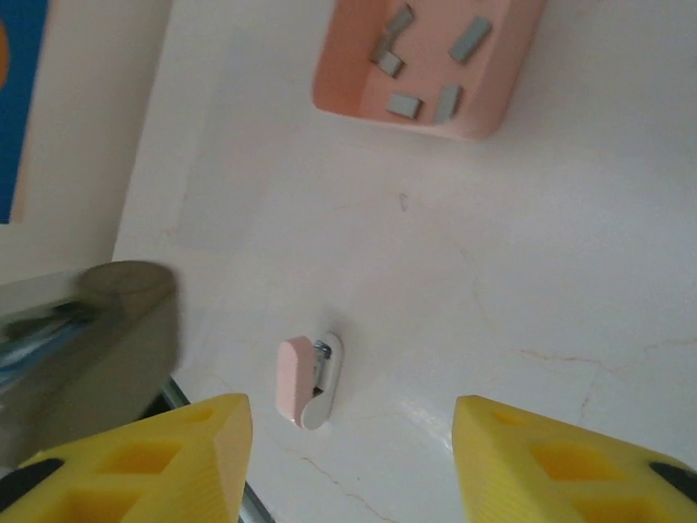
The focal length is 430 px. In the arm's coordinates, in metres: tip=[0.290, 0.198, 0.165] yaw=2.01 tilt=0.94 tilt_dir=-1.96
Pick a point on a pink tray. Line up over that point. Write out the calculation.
Pink tray: pixel (352, 87)
Spot straight below the gripper: (567, 371)
Offset right in the picture ≈ -0.126 m
Offset up in the picture ≈ 0.194 m
Picture right, in the arm's axes = (cos(yaw), sin(yaw)) = (cos(2.01), sin(2.01)) = (-0.425, 0.905)
Picture up, in the arm's axes = (-sin(yaw), cos(yaw)) = (-0.905, -0.425)
Move = offset right × picture right + offset up × picture up = -0.126 × (-0.425, 0.905) + 0.194 × (-0.905, -0.425) = (-0.122, -0.196) m
New position = tip + move = (0.290, 0.198) + (-0.122, -0.196) = (0.168, 0.002) m
Distance to move = √((-0.122)² + (-0.196)²) = 0.231 m
Already lined up (within 0.02 m)? 0.231 ≥ 0.02, so no
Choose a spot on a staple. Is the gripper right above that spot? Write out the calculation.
Staple: pixel (473, 37)
Spot straight below the gripper: (567, 371)
Offset right in the picture ≈ -0.035 m
Offset up in the picture ≈ 0.192 m
Picture right, in the arm's axes = (cos(yaw), sin(yaw)) = (cos(2.01), sin(2.01)) = (-0.425, 0.905)
Picture up, in the arm's axes = (-sin(yaw), cos(yaw)) = (-0.905, -0.425)
Move = offset right × picture right + offset up × picture up = -0.035 × (-0.425, 0.905) + 0.192 × (-0.905, -0.425) = (-0.159, -0.113) m
New position = tip + move = (0.290, 0.198) + (-0.159, -0.113) = (0.131, 0.085) m
Distance to move = √((-0.159)² + (-0.113)²) = 0.195 m
Lined up (within 0.02 m)? 0.195 ≥ 0.02, so no
